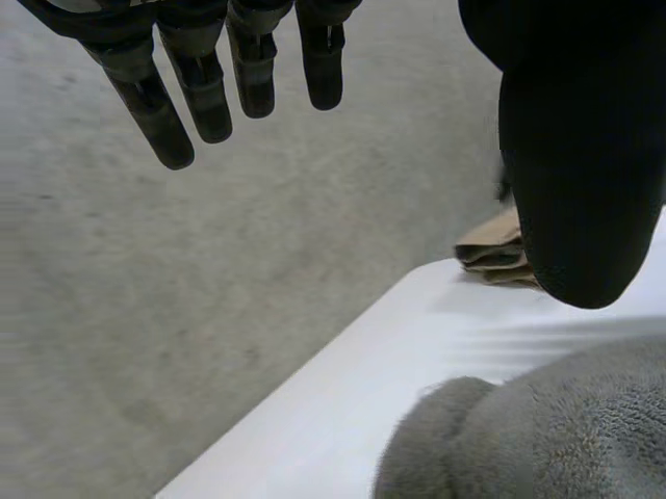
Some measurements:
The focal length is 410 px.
Which has the lower depth value, the spot at pixel (281,400) or the spot at pixel (352,420)? Use a full sentence. Of the spot at pixel (352,420) and the spot at pixel (281,400), the one nearer the lens is the spot at pixel (352,420).
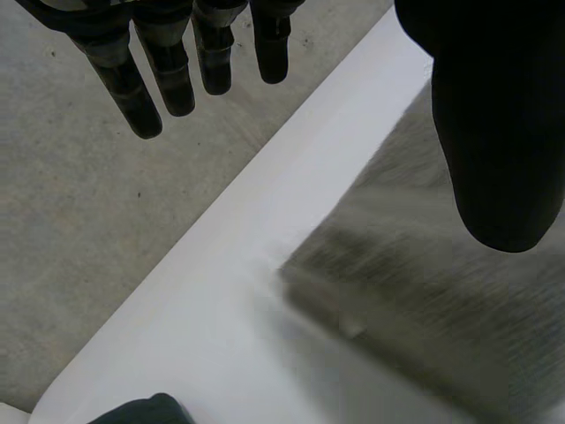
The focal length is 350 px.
Which has the lower depth value, the spot at pixel (138,63) or the spot at pixel (268,248)? Use a full sentence. Of the spot at pixel (268,248) and the spot at pixel (138,63), the one nearer the lens is the spot at pixel (268,248).
